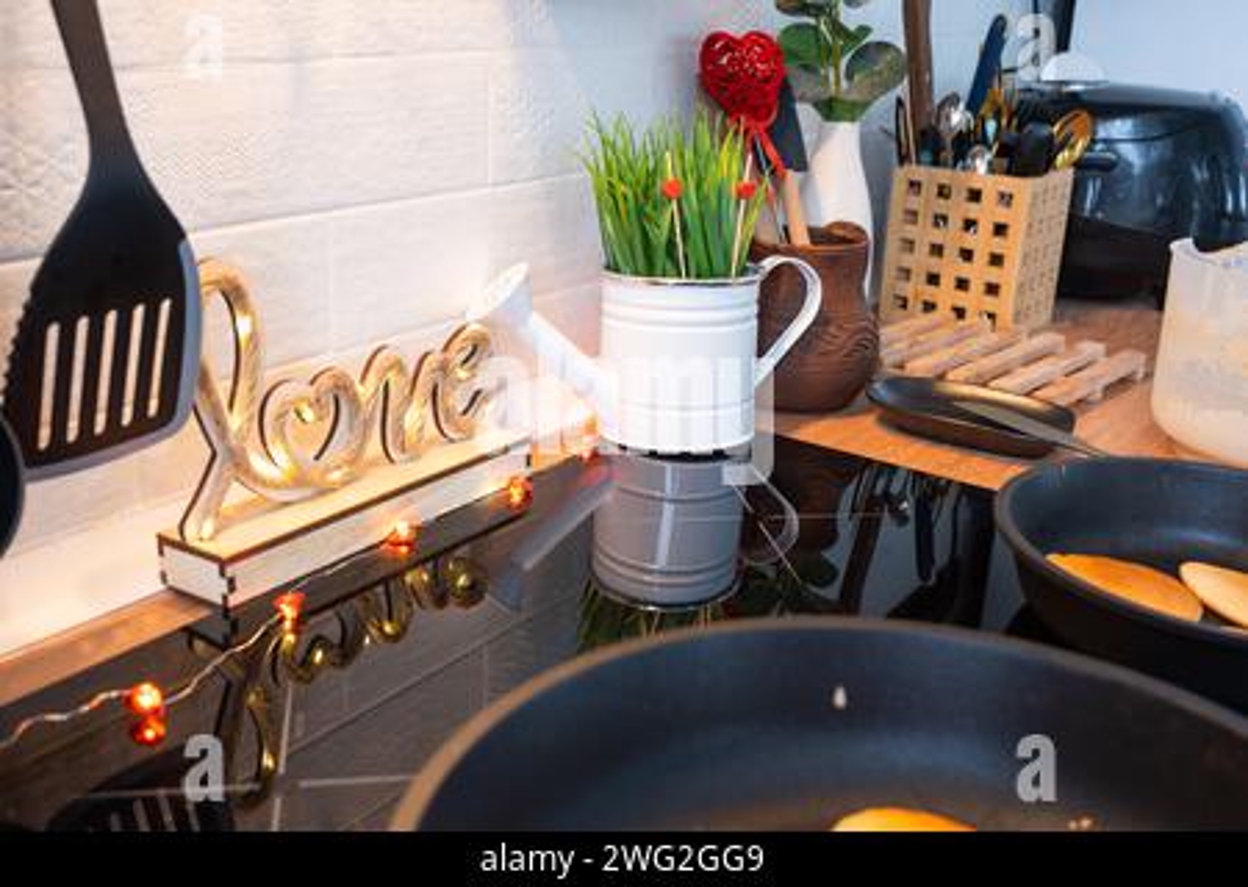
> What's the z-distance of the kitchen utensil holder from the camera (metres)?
around 1.8 metres
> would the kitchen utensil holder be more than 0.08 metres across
yep
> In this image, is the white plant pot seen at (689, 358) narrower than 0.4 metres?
yep
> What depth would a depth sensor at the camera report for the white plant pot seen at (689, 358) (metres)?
around 1.5 metres
